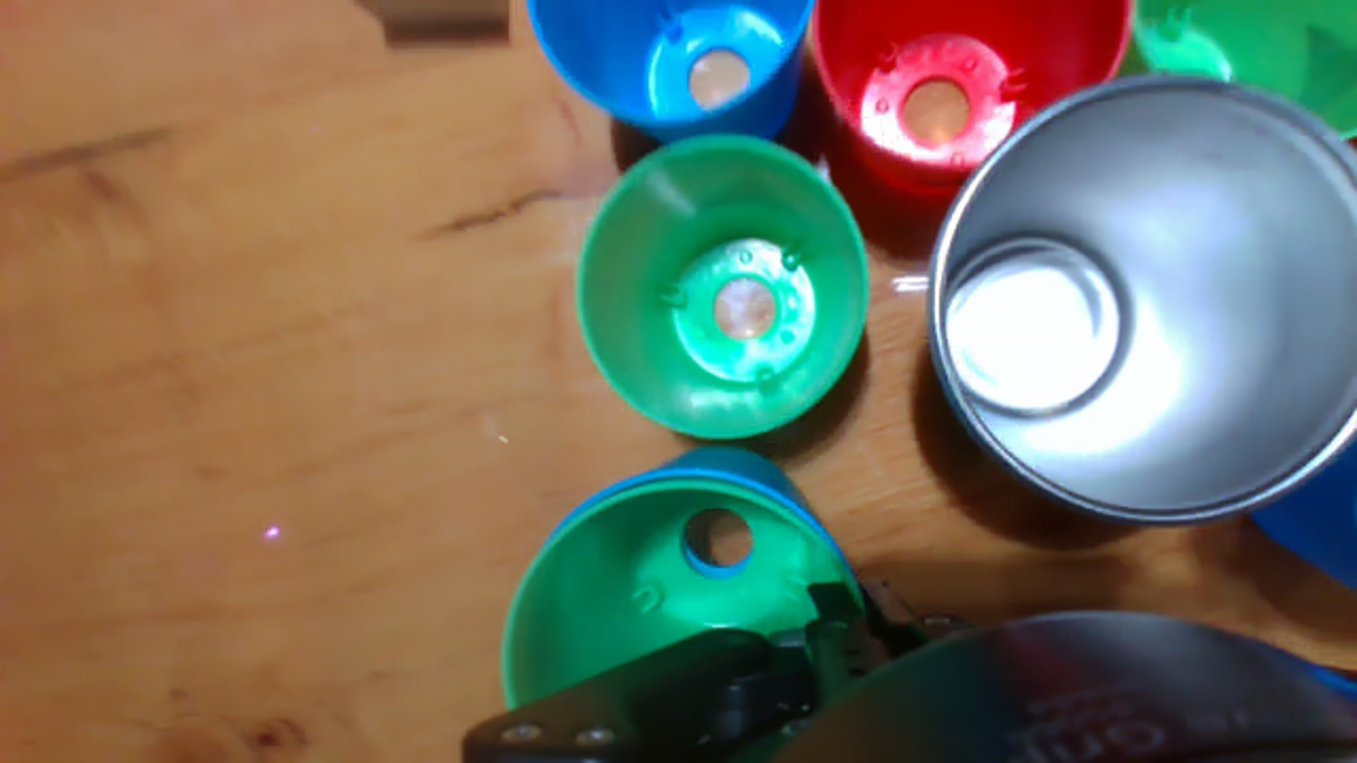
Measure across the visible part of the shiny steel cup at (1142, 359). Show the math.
Real size: about 9.3 cm
Edges: (1142, 79), (1142, 522)
Size in pixels = 522 - 79 = 443 px
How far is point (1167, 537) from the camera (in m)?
0.326
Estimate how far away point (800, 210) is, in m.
0.289
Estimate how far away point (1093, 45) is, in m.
0.259
